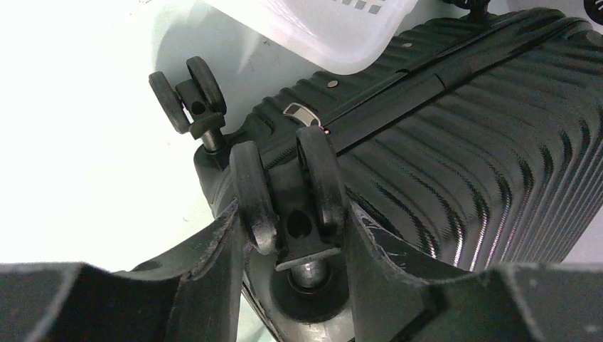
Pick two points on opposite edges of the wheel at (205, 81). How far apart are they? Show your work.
Physical size: about 4.5 cm
Opposite edges: (193, 57), (220, 112)
Apparent size = sqrt((220 - 193)^2 + (112 - 57)^2) = 61 px
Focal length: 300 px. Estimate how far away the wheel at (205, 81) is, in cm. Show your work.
Depth = focal length * physical size / apparent size = 300 * 4.5 / 61 = 22.1 cm
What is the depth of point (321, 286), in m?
0.15
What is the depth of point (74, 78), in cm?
23.4
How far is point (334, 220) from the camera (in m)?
0.13
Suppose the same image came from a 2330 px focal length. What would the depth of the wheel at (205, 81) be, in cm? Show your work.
Depth = focal length * physical size / apparent size = 2330 * 4.5 / 61 = 171.9 cm
